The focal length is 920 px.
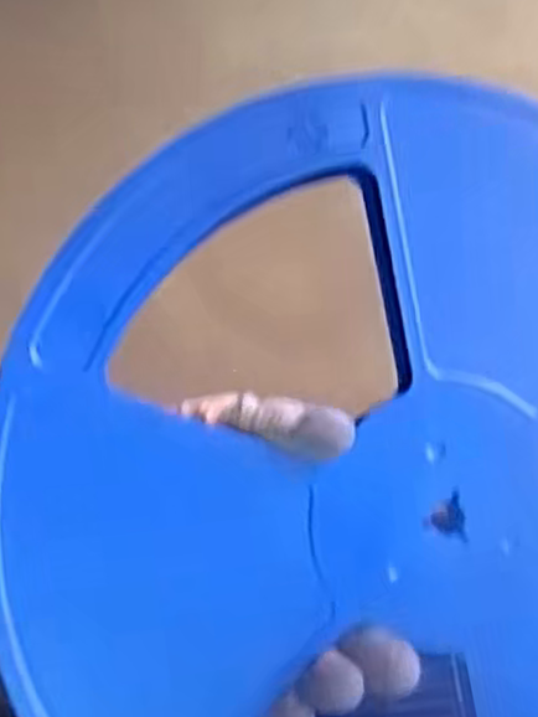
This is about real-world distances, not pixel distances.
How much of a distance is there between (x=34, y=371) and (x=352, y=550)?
12.5cm

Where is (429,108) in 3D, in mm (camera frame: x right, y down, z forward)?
(61, -91, 354)

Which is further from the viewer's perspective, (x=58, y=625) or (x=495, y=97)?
(x=495, y=97)

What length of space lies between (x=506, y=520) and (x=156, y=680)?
14.3 cm

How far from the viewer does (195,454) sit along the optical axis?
1.071 ft

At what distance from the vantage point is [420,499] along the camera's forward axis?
336 millimetres

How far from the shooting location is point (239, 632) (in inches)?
12.78

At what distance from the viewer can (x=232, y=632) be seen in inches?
12.78

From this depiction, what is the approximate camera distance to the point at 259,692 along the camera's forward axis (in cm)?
31.8

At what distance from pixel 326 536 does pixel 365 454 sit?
33mm

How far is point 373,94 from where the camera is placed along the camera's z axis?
1.144ft

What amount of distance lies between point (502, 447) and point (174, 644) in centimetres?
14.3

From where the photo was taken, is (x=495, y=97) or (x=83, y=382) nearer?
(x=83, y=382)

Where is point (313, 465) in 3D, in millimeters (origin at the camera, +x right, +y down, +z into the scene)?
(16, 39, 328)

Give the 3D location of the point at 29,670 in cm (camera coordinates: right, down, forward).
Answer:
(-8.2, 10.8, 31.5)

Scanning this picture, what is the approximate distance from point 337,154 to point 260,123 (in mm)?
29

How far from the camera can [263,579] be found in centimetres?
32.8

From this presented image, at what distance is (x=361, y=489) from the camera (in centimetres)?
33.1

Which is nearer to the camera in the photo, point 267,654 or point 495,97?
point 267,654

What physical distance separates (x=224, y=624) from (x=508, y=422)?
0.132 metres

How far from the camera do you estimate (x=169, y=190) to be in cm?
33.3
